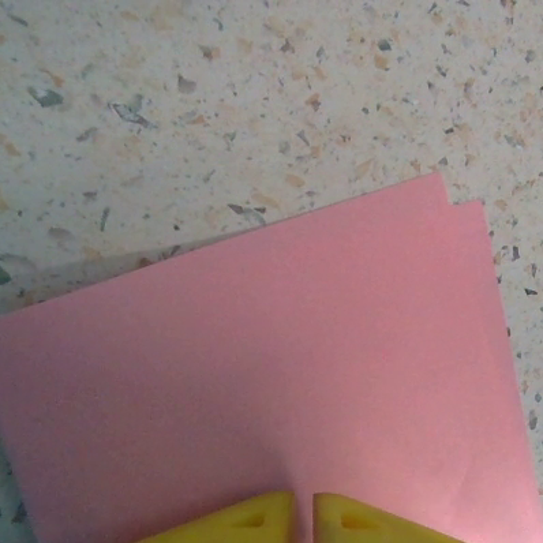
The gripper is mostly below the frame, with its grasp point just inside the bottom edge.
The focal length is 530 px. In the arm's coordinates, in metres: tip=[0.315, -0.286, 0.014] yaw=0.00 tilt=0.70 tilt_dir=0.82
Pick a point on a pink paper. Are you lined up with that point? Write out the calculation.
Pink paper: at (319, 351)
Going straight down, the gripper lands at: (294, 517)
Gap right in the image ≈ 0.004 m
Gap up in the image ≈ 0.030 m
Image right, in the arm's axes = (cos(yaw), sin(yaw)) = (cos(0.00), sin(0.00)) = (1.000, 0.000)
Image up, in the arm's axes = (-sin(yaw), cos(yaw)) = (0.000, 1.000)
Move = gap right · image right + gap up · image up = 0.004 · (1.000, 0.000) + 0.030 · (0.000, 1.000) = (0.004, 0.030) m
New position = tip + move = (0.315, -0.286) + (0.004, 0.030) = (0.319, -0.256) m
Length of the move = √(0.004² + 0.030²) = 0.030 m
Lined up (within 0.02 m)? 0.030 ≥ 0.02, so no
